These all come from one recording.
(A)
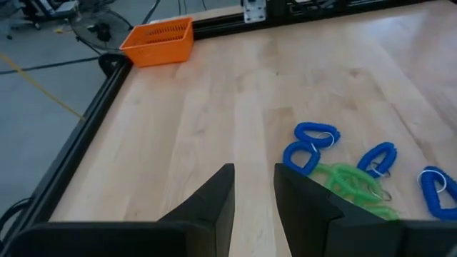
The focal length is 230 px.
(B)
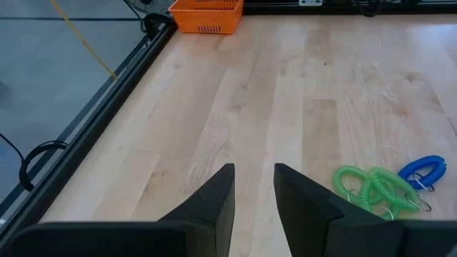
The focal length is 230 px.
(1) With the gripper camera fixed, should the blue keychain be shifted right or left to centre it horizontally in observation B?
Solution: left
